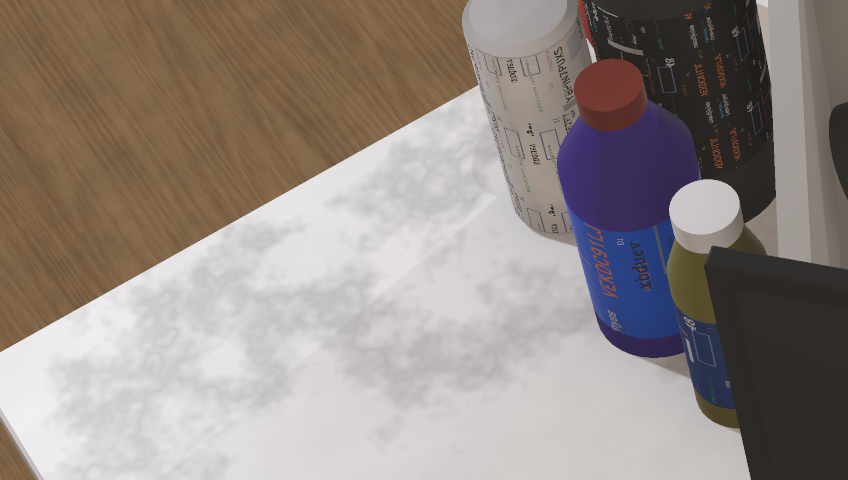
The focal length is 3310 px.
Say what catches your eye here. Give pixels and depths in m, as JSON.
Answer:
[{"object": "bottle", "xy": [626, 204], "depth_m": 1.433}]

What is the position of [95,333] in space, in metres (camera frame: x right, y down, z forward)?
(-0.158, 0.045, 1.594)

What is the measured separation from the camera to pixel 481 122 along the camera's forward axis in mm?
1629

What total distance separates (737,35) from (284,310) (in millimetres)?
264

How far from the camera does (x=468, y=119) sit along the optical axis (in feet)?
5.354

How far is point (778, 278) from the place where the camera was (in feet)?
3.227

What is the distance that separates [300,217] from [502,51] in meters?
0.184

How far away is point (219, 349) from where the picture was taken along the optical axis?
1.572 meters

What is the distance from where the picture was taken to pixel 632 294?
1481mm

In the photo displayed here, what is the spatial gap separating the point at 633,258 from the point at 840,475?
16.24 inches

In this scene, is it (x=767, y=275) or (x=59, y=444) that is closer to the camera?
(x=767, y=275)

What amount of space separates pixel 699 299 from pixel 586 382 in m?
0.118

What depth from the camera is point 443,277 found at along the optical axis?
157.2 cm

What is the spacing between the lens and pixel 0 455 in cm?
256.3

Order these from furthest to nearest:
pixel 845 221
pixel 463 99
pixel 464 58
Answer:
pixel 464 58 → pixel 463 99 → pixel 845 221

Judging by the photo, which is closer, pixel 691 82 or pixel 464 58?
pixel 691 82

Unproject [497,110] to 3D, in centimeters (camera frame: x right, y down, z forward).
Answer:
(3.4, -5.9, 151.1)

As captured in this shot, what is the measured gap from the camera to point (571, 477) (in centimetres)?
148.4
